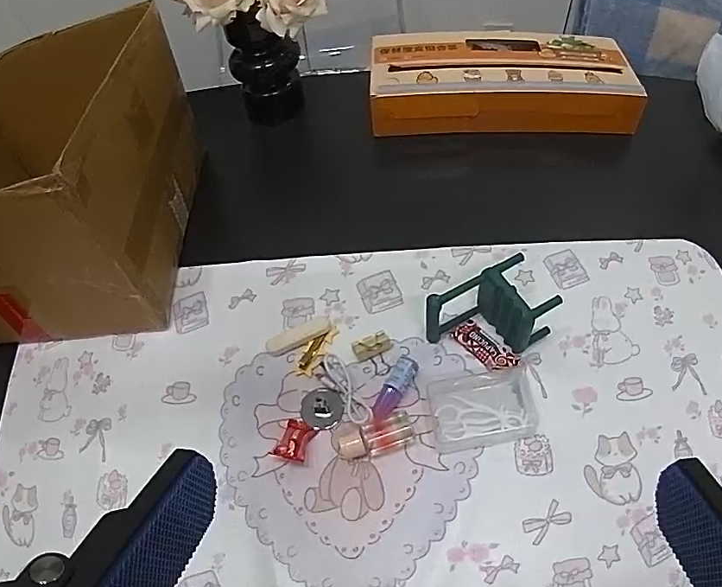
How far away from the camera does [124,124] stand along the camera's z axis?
1.401 feet

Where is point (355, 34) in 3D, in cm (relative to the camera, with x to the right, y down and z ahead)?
(-2.9, -63.9, 121.0)

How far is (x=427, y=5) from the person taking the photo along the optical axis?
1.306 metres

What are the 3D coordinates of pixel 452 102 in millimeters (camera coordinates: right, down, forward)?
(101, -220, 578)

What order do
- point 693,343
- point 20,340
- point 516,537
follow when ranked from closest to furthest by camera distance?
point 516,537 < point 693,343 < point 20,340

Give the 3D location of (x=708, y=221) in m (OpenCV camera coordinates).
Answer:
(0.396, -0.086, 0.515)

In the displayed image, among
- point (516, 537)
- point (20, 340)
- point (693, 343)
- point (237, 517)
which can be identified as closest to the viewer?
point (516, 537)

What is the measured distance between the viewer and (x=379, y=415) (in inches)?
16.79

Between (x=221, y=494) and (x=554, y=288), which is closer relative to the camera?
(x=221, y=494)

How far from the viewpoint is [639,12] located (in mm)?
722

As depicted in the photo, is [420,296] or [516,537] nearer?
[516,537]

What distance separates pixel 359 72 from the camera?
2.339 feet

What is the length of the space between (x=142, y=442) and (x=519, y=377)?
1.133 feet

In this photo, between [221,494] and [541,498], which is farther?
[221,494]

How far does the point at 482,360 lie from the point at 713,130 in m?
0.501

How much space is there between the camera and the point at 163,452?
1.452 feet

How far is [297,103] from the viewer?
66.7 centimetres

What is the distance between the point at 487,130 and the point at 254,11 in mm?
310

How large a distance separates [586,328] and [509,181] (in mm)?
198

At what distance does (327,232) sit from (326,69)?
0.930 meters

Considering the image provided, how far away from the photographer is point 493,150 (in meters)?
0.600

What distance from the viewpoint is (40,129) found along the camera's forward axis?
0.592m

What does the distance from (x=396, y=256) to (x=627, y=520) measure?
1.074 feet
